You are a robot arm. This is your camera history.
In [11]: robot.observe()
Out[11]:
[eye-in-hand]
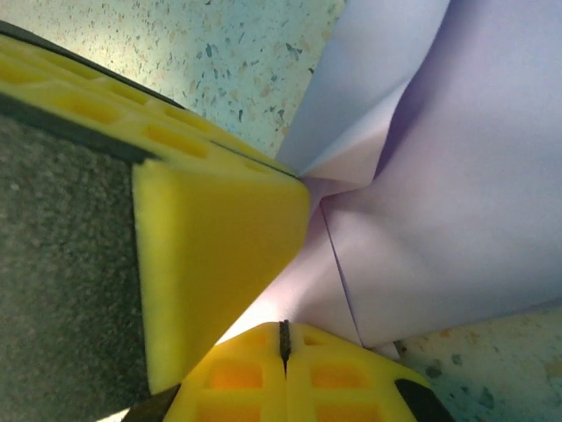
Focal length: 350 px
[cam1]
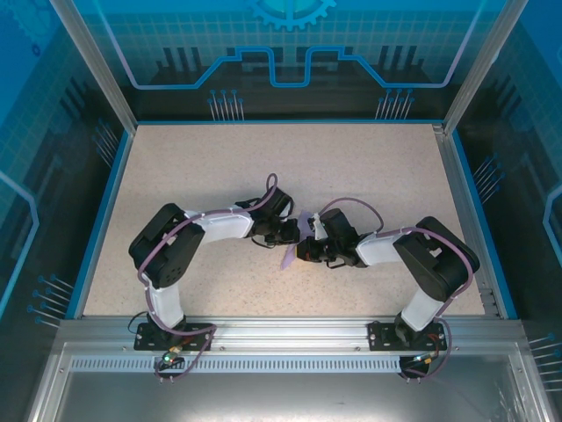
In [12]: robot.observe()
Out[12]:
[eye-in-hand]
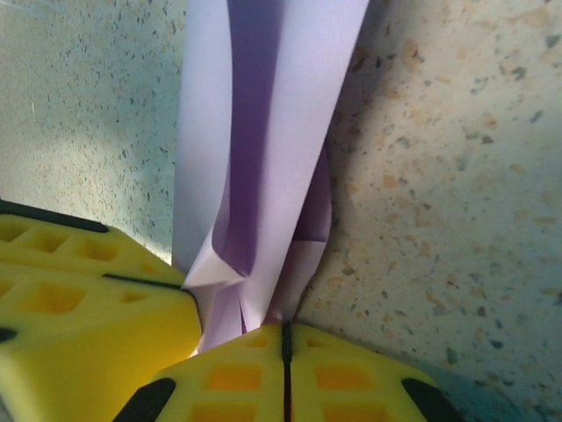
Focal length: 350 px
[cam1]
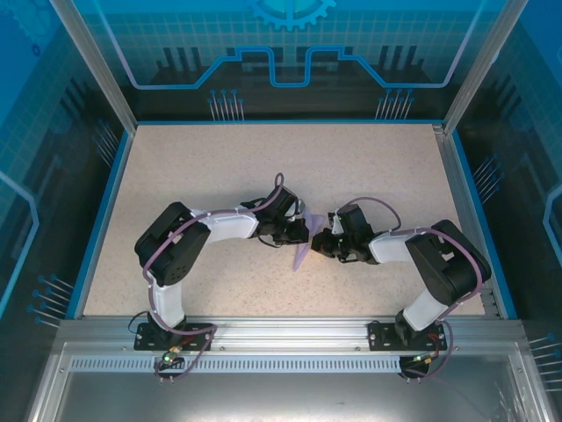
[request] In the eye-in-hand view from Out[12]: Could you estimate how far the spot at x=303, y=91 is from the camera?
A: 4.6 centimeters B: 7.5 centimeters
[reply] B
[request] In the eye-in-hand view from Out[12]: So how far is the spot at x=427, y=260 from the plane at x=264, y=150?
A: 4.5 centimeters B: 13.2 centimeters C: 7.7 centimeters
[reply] A
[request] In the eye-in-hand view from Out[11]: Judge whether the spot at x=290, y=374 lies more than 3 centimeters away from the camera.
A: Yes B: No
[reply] A
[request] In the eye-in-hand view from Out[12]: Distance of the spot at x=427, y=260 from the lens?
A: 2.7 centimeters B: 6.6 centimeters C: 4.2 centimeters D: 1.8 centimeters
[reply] B
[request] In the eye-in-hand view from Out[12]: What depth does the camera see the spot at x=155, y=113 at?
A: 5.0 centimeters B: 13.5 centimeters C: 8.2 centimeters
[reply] B
